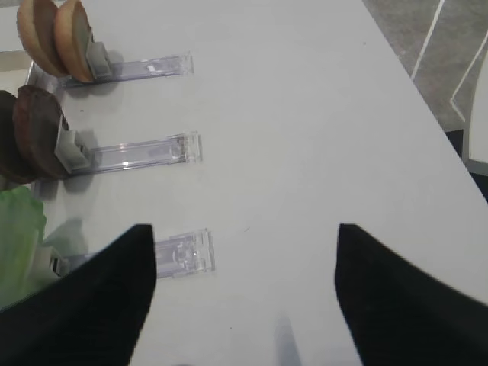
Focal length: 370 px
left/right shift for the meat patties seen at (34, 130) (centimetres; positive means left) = 18.3
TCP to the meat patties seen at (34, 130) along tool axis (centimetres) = 21.5
